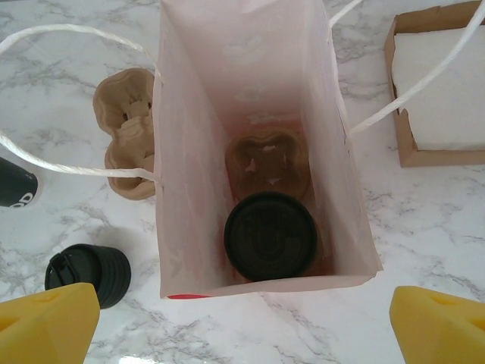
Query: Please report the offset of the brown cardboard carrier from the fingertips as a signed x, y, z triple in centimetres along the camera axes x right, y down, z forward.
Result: (3.3, -6.7, 33.6)
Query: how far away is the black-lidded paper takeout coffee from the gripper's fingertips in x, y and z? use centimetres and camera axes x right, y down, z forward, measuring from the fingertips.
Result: (2.6, 1.2, 18.6)
